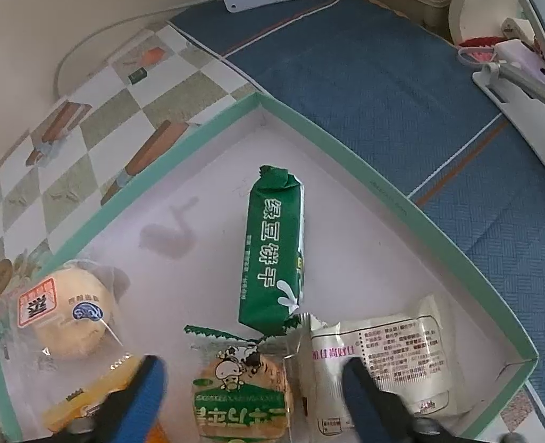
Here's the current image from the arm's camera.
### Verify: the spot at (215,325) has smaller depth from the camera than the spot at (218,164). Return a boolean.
True

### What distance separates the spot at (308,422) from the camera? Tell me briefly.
About 5.2 in from the camera.

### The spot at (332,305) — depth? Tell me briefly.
Maybe 6.4 in.

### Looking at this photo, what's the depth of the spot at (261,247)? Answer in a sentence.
The depth is 5.5 in.

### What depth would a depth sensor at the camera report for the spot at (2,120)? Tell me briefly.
Maybe 12.1 in.

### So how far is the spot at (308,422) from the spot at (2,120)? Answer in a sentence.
The distance is about 18.6 in.

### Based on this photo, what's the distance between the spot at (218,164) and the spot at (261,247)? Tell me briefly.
approx 4.0 in

